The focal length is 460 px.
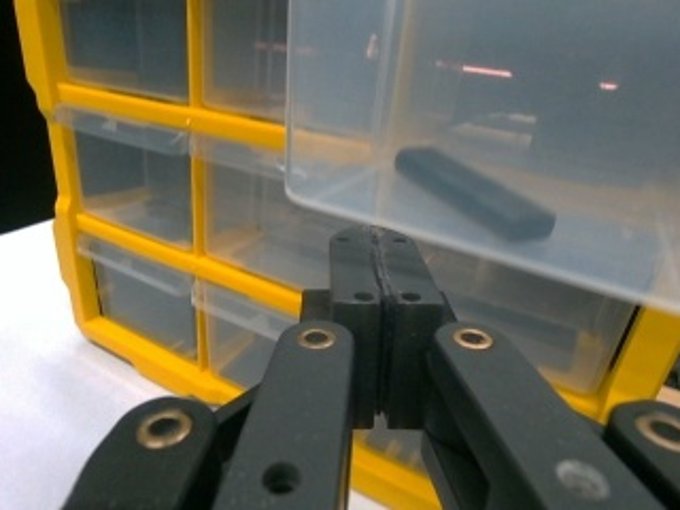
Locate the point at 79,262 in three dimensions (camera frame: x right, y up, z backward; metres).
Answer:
(-0.207, -0.006, -0.361)

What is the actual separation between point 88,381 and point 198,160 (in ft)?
0.689

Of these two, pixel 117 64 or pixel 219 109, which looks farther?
pixel 117 64

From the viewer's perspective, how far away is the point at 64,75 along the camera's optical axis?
0.307 m

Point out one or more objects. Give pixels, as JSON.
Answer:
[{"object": "small black bar", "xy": [472, 192]}]

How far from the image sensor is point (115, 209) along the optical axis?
0.330m

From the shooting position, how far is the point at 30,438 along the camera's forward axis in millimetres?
303

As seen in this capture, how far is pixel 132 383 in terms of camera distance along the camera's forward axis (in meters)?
0.358

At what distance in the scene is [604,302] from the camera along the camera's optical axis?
0.651 ft

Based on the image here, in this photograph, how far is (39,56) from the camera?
0.296 metres

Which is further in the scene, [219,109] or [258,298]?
[258,298]

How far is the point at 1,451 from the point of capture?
0.292 meters

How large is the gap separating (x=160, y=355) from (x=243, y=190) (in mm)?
166

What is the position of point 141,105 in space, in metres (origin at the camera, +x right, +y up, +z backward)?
(-0.121, 0.092, -0.278)

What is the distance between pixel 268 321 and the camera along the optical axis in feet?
0.932

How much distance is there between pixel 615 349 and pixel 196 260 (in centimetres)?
24.0

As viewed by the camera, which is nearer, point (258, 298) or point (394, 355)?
point (394, 355)

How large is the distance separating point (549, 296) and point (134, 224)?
270mm
